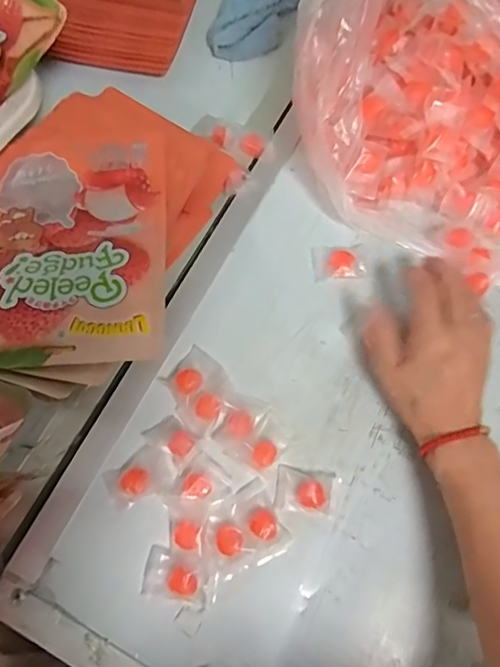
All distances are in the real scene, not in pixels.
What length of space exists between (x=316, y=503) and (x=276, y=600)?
0.076m

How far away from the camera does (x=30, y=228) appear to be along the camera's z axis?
42.6 centimetres

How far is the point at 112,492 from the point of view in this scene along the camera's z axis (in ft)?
1.270

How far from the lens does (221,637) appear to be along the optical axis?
14.26 inches

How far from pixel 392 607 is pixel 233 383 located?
20.8cm

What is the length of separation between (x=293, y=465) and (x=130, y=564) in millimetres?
144

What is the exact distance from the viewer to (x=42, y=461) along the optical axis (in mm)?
401

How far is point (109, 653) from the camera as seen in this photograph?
0.358 meters

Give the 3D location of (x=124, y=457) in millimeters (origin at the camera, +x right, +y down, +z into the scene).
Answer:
(-101, 100, 400)

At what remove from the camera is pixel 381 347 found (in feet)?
1.283

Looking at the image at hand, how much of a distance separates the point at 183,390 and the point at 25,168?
0.252 meters

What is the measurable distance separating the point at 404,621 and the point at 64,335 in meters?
0.329

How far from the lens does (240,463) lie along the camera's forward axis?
39.9 centimetres

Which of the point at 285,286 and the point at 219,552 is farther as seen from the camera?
the point at 285,286

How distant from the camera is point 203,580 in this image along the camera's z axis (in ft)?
1.209

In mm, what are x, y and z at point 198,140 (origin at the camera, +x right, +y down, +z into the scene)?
(-47, -178, 458)

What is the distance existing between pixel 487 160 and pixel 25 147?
1.399 feet

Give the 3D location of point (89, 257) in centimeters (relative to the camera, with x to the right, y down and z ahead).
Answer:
(-13.0, -6.1, 40.3)

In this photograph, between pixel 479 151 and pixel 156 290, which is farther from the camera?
pixel 479 151

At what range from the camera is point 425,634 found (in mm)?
364

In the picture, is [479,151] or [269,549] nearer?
[269,549]
